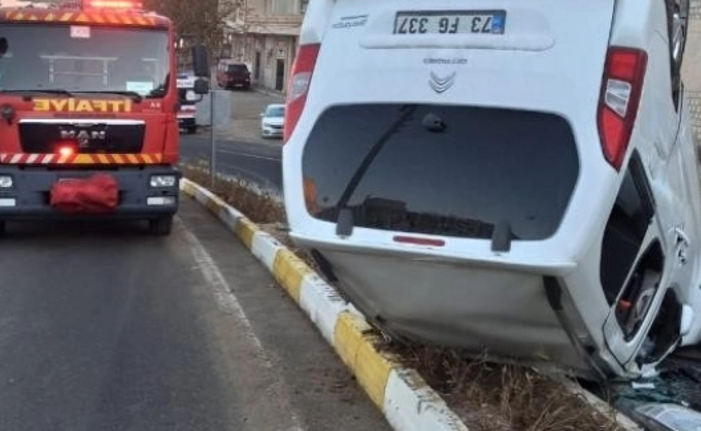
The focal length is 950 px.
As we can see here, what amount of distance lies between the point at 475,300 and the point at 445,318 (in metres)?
0.31

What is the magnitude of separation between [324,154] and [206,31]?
45.2 metres

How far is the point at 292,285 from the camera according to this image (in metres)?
8.53

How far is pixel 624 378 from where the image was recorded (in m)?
5.22

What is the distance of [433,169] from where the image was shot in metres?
4.48

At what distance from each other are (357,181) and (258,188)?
40.0 feet

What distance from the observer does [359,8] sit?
498cm

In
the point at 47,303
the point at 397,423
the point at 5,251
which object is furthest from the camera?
the point at 5,251

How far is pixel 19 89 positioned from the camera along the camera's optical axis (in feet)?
35.9

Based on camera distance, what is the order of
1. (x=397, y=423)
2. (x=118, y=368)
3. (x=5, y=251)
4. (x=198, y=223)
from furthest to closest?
(x=198, y=223)
(x=5, y=251)
(x=118, y=368)
(x=397, y=423)

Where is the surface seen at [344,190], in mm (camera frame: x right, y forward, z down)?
(-29, 4752, -127)

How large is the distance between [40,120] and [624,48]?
8206mm

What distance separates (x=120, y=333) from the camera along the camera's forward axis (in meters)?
7.32

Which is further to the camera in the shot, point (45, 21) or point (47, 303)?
point (45, 21)

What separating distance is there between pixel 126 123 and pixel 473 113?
7.46 meters

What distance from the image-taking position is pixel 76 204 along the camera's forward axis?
10.9 metres

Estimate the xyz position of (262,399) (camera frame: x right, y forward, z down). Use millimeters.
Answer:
(-529, 5780, 1110)

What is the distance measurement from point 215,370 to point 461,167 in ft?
8.94

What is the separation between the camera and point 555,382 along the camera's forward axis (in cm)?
512

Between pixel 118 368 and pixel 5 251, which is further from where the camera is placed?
pixel 5 251

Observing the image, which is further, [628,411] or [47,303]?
[47,303]

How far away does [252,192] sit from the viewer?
14.9m

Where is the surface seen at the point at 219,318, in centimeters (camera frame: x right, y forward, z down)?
(-106, 782, 84)
